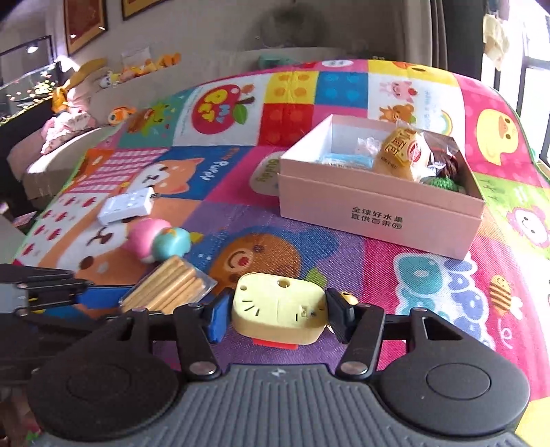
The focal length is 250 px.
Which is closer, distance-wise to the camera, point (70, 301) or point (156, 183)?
point (70, 301)

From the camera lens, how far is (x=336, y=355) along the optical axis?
0.506ft

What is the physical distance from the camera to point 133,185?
37.5 cm

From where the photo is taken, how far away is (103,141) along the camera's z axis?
1.849 feet

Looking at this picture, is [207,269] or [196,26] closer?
[207,269]

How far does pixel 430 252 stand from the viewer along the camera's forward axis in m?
0.214

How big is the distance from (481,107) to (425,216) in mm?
383

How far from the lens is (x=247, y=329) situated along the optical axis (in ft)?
0.352

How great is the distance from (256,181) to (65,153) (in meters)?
1.388

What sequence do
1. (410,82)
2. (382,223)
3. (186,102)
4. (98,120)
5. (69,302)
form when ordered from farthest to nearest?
1. (98,120)
2. (186,102)
3. (410,82)
4. (382,223)
5. (69,302)

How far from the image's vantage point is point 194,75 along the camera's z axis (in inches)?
41.86

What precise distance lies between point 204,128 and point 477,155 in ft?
1.786

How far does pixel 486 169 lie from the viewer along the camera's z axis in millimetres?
345

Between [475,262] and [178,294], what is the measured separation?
0.890 feet

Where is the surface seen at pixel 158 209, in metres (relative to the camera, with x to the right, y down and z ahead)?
(-0.154, -0.030, 0.305)

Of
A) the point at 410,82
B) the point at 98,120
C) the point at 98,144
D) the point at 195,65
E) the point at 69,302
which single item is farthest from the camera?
the point at 98,120

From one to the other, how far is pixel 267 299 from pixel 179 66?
1.406m

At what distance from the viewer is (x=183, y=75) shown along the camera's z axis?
1080 mm

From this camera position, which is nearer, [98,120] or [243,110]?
[243,110]

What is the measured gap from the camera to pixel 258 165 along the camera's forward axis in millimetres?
378

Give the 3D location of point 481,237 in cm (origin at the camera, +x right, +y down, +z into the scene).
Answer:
(22.9, 0.5, 22.2)

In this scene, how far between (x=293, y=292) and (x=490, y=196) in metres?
0.382

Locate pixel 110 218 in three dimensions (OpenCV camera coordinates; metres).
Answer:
(-0.219, -0.019, 0.285)
